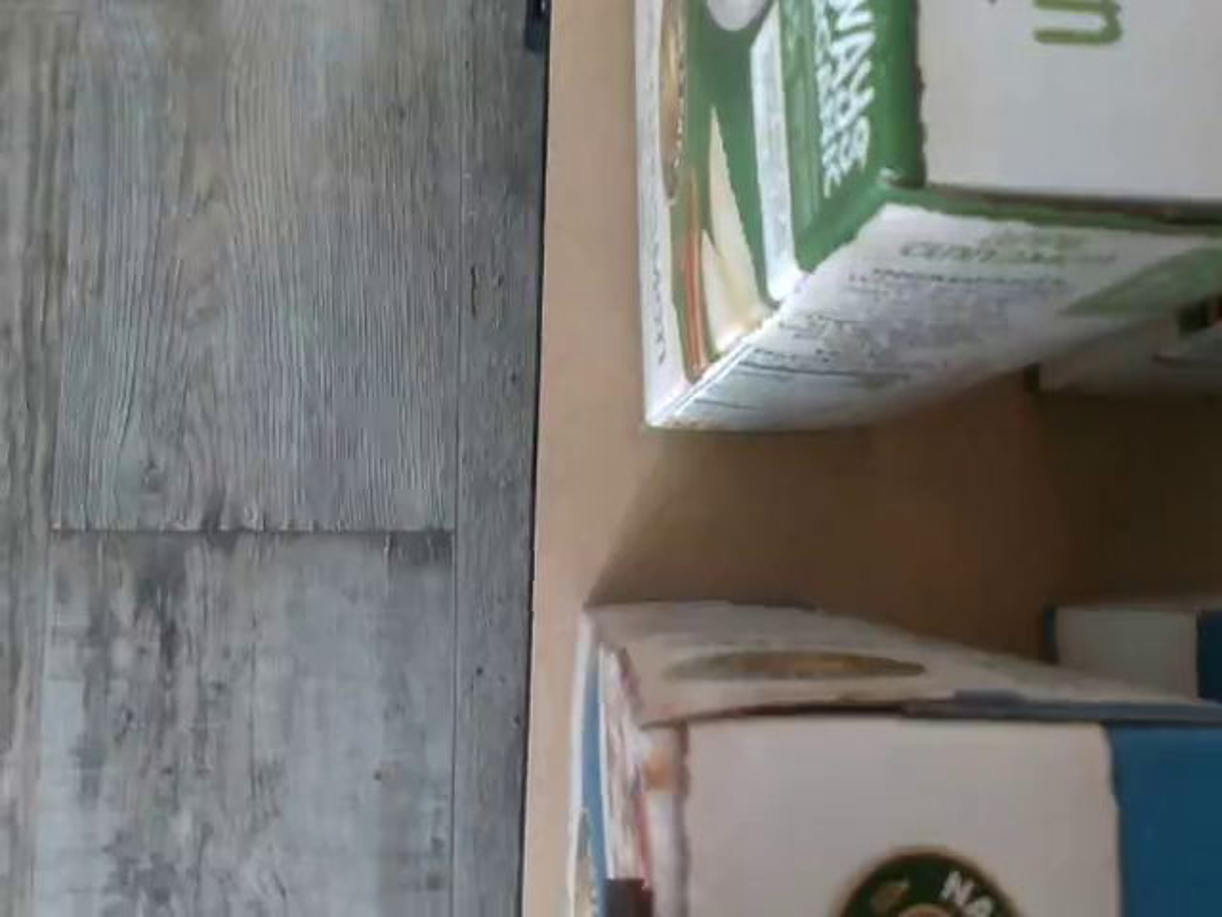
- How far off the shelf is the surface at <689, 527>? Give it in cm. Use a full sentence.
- The surface at <689, 527> is 0.0 cm above the shelf.
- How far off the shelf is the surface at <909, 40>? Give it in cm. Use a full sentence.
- Measured up from the shelf, the surface at <909, 40> is at 20.4 cm.
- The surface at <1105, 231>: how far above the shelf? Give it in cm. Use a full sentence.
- Relative to the shelf, the height of the surface at <1105, 231> is 19.8 cm.
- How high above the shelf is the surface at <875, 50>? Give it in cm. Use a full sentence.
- The surface at <875, 50> is 20.2 cm above the shelf.
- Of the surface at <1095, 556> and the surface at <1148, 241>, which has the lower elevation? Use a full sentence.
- Of the surface at <1095, 556> and the surface at <1148, 241>, the surface at <1095, 556> is lower.
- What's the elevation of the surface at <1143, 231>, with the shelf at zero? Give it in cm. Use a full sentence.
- The surface at <1143, 231> is 19.8 cm above the shelf.
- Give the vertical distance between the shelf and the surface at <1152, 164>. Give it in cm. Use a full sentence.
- Relative to the shelf, the height of the surface at <1152, 164> is 20.4 cm.
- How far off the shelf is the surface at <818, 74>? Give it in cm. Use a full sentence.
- Measured up from the shelf, the surface at <818, 74> is at 18.7 cm.
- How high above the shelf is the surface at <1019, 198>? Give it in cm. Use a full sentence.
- Measured up from the shelf, the surface at <1019, 198> is at 20.3 cm.
